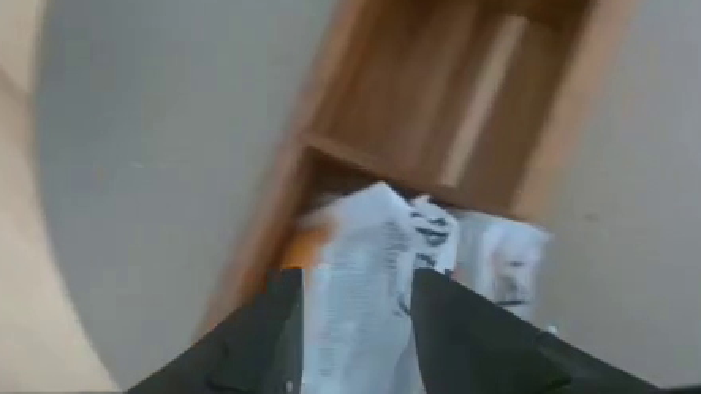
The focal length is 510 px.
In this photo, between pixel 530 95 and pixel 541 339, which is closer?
pixel 541 339

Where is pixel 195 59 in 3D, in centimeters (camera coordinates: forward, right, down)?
(21.5, -6.7, -5.9)

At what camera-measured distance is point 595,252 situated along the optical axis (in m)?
0.195

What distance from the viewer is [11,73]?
223 millimetres

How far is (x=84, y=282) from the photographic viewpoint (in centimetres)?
21.2

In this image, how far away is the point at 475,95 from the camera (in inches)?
7.71

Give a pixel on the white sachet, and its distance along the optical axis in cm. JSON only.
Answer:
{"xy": [356, 309], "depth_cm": 13.3}

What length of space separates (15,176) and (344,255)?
0.564ft

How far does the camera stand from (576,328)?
0.194 m

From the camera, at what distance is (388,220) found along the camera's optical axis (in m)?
0.135

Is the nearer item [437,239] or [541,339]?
[541,339]

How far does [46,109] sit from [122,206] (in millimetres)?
58

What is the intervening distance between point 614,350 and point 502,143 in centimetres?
8.5

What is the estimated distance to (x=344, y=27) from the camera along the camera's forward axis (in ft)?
0.528

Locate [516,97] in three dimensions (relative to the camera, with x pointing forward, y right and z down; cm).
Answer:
(19.2, 6.0, -3.6)

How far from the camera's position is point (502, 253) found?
5.10 inches

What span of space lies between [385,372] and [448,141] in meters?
0.097
